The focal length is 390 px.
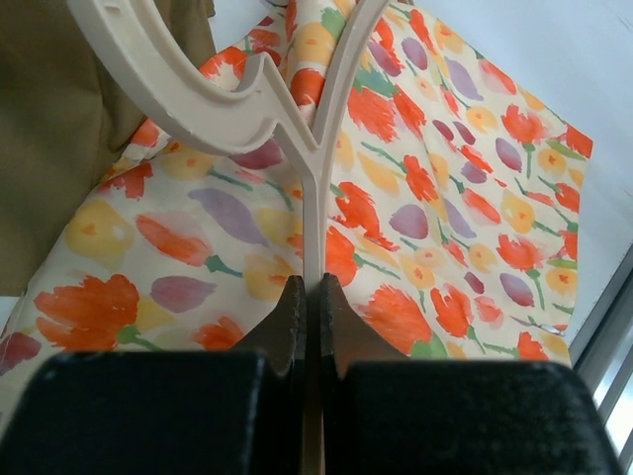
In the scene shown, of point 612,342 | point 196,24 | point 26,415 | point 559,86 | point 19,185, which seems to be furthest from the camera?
point 559,86

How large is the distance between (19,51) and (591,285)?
0.399 m

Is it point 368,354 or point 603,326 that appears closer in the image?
point 368,354

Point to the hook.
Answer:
(188,94)

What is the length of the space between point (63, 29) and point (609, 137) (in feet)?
1.406

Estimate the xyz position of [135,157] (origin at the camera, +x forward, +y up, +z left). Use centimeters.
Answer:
(21.4, 4.5, 10.2)

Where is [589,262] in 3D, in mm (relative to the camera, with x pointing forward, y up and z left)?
(308, -20, -219)

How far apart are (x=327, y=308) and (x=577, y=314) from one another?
0.269 metres

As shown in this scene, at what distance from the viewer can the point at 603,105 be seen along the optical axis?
36.6 centimetres

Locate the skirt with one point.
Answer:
(444,198)

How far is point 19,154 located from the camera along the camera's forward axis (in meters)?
0.204

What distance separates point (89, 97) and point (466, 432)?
0.242 meters

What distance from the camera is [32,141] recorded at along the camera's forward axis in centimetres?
20.6

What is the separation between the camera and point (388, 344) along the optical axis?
8.4cm

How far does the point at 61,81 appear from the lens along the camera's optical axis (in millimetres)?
199

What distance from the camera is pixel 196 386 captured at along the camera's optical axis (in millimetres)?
33

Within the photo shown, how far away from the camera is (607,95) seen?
0.371 metres

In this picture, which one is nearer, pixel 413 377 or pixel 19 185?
pixel 413 377

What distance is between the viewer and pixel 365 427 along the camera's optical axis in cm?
3.1
